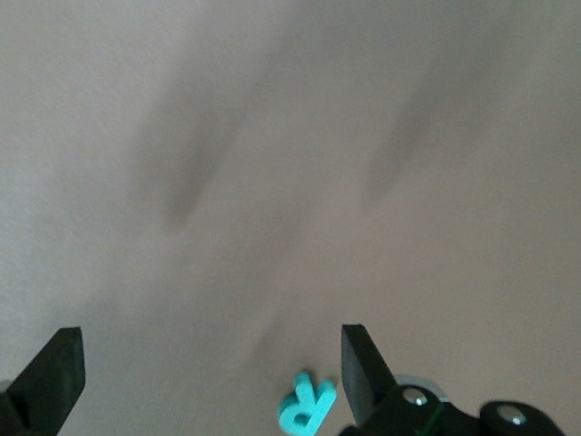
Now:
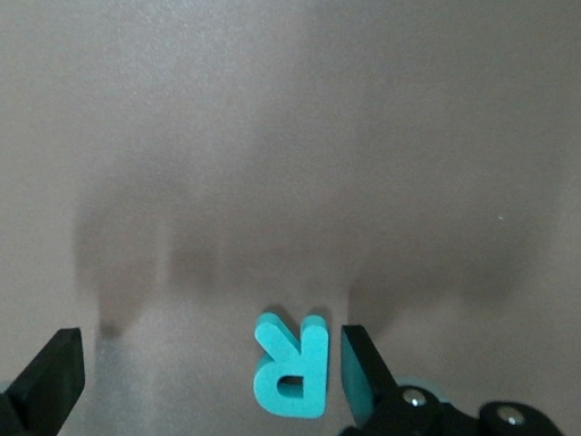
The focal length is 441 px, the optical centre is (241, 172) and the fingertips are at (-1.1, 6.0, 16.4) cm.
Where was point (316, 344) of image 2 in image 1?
[327, 402]
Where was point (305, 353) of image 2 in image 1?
[319, 405]
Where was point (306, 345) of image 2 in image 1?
[321, 401]
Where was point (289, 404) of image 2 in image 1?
[300, 430]
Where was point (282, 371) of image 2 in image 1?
[300, 411]
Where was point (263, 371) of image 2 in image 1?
[289, 408]
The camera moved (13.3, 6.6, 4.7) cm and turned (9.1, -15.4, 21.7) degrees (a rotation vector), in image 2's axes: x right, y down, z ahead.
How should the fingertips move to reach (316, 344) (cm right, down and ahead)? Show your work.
Match in image 1: (327, 402)
Lens distortion: small
Corrected for the turn = (327, 402) rotated by (-9.1, 15.4, -21.7) degrees = (593, 450)
Shift in x = 593 − 316 = 277 px
Pixels from centre = 593 − 241 = 352 px
Depth = (focal length × move right − pixels from centre × move ahead) ÷ shift = (441 × 13.3 − 352 × 4.7) ÷ 277 = (5865.3 − 1654.4) ÷ 277 = 4210.9 ÷ 277 = 15.2 cm
Right of the camera = (x − centre x) × depth ÷ focal length = (316 − 241) × 15.2 ÷ 441 = 2.6 cm
Down from the camera = (y − centre y) × depth ÷ focal length = (344 − 172) × 15.2 ÷ 441 = 5.9 cm
Offset = (right, down, depth) − fingertips = (2.6, 5.9, 15.2) − (-1.1, 6.0, 16.4) = (3.7, -0.1, -1.2) cm
Between the fingers? maybe
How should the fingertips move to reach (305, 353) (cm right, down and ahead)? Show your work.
Match in image 1: (319, 405)
Lens distortion: small
Corrected for the turn = (319, 405) rotated by (-9.1, 15.4, -21.7) degrees = (584, 457)
Shift in x = 584 − 305 = 279 px
Pixels from centre = 584 − 241 = 343 px
Depth = (focal length × move right − pixels from centre × move ahead) ÷ shift = (441 × 13.3 − 343 × 4.7) ÷ 279 = (5865.3 − 1612.1) ÷ 279 = 4253.2 ÷ 279 = 15.2 cm
Right of the camera = (x − centre x) × depth ÷ focal length = (305 − 241) × 15.2 ÷ 441 = 2.2 cm
Down from the camera = (y − centre y) × depth ÷ focal length = (353 − 172) × 15.2 ÷ 441 = 6.2 cm
Offset = (right, down, depth) − fingertips = (2.2, 6.2, 15.2) − (-1.1, 6.0, 16.4) = (3.3, 0.2, -1.2) cm
Between the fingers? maybe
